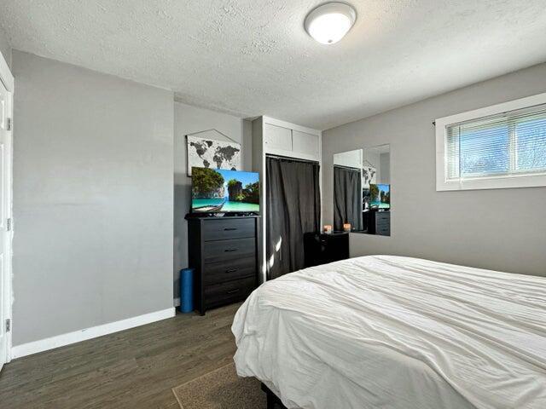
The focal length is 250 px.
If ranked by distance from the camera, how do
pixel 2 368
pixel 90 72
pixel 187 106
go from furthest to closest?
pixel 187 106 > pixel 90 72 > pixel 2 368

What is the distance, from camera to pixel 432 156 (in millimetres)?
3010

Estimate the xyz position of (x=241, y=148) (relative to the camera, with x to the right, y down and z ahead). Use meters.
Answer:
(-0.46, -0.83, 3.78)

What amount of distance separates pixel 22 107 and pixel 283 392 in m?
2.85

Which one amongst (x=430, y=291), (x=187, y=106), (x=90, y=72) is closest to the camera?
(x=430, y=291)

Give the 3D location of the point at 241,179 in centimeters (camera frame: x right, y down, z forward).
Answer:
(-40, -32, 326)

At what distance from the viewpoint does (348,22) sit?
171 centimetres

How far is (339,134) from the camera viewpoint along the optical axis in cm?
412

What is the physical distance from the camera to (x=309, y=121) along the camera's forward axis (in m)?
3.91

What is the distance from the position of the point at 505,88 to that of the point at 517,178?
0.91 m

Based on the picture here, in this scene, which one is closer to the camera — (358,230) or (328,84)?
(328,84)

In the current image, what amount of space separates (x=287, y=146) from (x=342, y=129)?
3.07 feet

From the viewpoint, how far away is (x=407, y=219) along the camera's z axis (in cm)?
323

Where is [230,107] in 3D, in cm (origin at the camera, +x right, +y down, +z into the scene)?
(-56, -129, 337)

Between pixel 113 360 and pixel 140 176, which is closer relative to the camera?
pixel 113 360

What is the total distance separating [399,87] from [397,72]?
366 millimetres

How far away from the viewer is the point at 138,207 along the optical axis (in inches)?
103

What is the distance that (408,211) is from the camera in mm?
3230

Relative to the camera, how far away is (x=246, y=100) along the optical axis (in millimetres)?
3143

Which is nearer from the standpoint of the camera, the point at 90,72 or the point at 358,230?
the point at 90,72

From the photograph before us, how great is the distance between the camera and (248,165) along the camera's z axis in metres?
3.85

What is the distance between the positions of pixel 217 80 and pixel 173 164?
107cm

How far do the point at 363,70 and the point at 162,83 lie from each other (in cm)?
204
